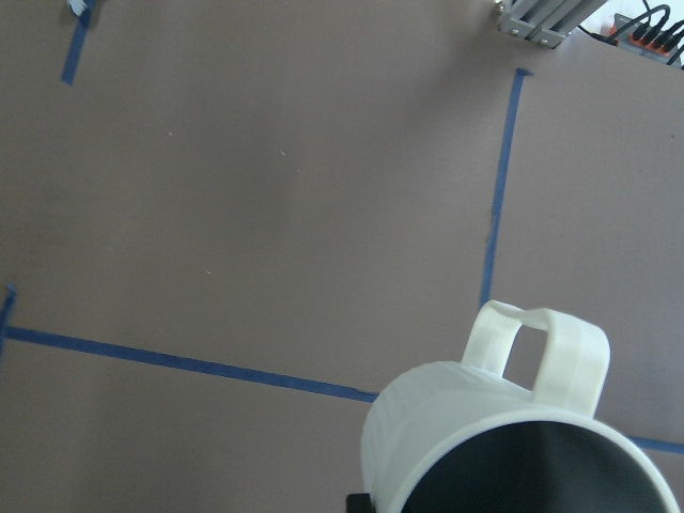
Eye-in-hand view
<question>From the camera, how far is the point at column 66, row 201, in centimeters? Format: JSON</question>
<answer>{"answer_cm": 40.8}</answer>
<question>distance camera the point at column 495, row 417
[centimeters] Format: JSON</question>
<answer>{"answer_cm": 15.5}</answer>
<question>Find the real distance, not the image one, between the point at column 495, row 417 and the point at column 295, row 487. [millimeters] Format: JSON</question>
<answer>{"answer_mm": 314}</answer>
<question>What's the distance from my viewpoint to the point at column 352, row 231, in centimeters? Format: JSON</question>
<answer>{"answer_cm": 45.2}</answer>
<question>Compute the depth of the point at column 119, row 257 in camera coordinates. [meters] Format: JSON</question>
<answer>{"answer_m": 0.412}</answer>
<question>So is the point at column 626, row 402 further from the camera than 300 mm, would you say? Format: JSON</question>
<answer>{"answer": true}</answer>
